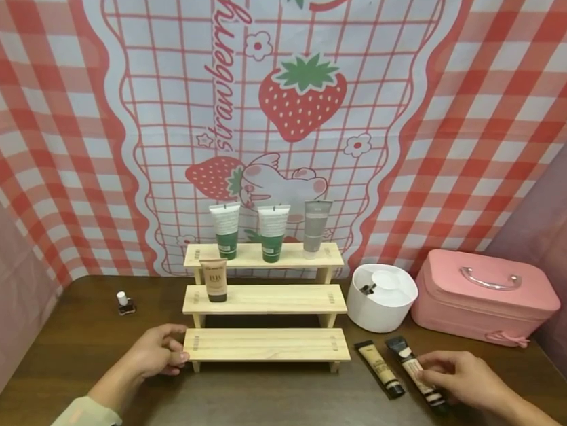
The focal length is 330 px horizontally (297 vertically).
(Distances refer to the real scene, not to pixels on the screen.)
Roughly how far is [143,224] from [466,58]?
0.610 metres

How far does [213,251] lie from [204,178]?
0.162 meters

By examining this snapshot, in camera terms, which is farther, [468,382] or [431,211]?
[431,211]

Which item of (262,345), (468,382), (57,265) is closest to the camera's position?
(468,382)

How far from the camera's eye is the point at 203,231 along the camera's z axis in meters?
0.654

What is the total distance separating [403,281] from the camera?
26.40 inches

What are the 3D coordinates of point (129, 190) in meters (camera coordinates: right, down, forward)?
(-0.284, -0.046, 0.570)

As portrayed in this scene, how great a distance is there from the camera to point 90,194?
1.874 feet

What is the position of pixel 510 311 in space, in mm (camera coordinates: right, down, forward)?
(401, 197, 647)

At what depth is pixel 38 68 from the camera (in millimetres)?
409

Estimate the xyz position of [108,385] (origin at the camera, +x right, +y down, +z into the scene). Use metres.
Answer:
(-0.239, 0.263, 0.410)

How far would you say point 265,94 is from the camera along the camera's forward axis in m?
0.465

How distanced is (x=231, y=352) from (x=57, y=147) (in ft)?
1.613

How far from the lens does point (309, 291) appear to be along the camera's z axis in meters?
0.629

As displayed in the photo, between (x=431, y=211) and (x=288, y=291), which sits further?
(x=431, y=211)

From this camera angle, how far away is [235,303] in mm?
584

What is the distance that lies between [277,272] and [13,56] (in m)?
0.653

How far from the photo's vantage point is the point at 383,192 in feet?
2.144

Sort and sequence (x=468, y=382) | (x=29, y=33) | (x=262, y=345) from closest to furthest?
(x=29, y=33) → (x=468, y=382) → (x=262, y=345)

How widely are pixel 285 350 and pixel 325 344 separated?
0.242ft

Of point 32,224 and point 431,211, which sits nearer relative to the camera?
point 32,224

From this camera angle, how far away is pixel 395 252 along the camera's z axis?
2.536 feet

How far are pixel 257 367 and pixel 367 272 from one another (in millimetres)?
296
